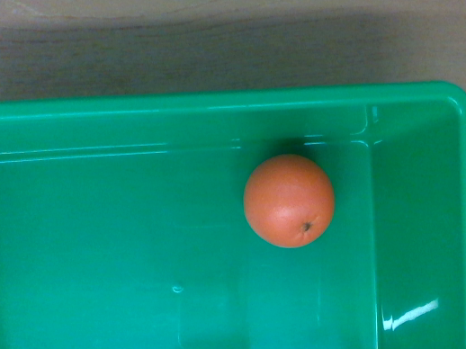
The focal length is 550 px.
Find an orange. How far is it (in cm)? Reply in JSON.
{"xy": [290, 197], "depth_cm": 39.8}
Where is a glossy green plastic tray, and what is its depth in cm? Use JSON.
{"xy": [126, 294], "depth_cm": 46.1}
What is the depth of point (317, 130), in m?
0.44
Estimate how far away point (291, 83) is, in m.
0.46
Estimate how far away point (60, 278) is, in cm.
45.4
